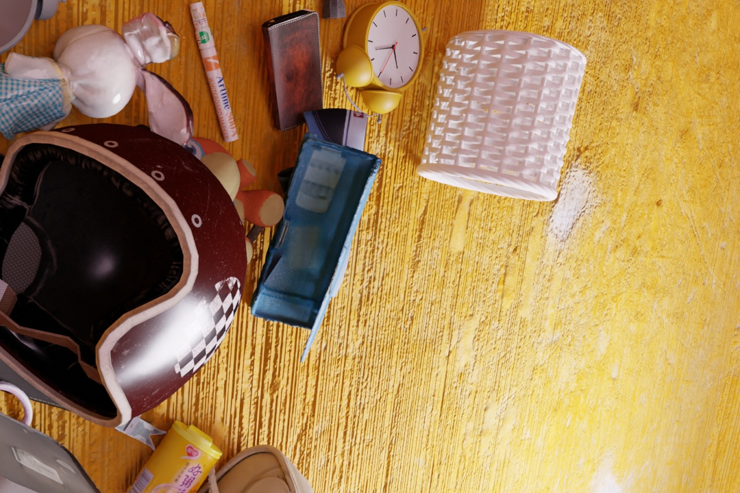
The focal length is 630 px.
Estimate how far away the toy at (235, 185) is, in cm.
64.6
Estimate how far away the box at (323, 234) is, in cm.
69.6
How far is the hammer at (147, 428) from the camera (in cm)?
69.7
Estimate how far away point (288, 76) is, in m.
0.71
